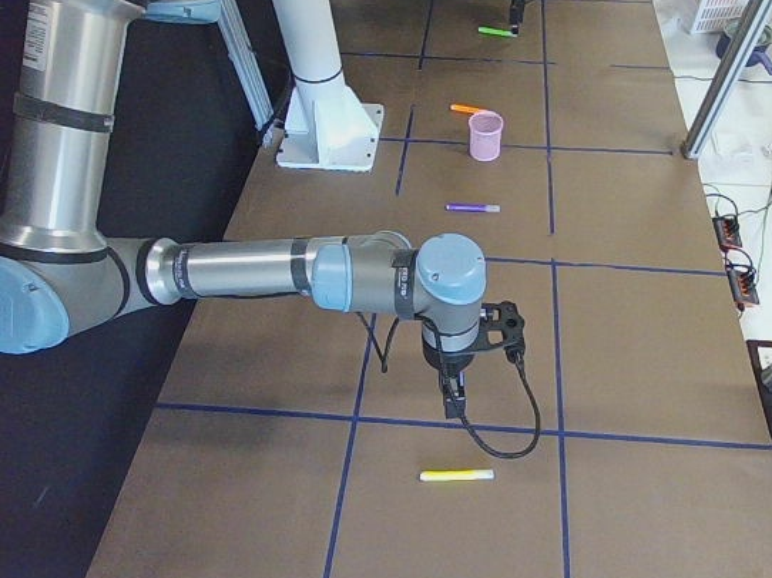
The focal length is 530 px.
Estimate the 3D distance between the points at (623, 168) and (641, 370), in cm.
59.3
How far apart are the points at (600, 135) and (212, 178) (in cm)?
107.3
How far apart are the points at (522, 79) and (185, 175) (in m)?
1.011
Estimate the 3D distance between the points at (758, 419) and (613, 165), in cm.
71.9
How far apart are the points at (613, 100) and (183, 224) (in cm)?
124.3
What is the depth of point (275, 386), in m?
1.060
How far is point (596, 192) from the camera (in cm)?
137.1
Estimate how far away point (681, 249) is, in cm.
126.0
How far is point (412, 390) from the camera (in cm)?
105.7
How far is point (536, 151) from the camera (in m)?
1.453
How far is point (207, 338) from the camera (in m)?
1.121
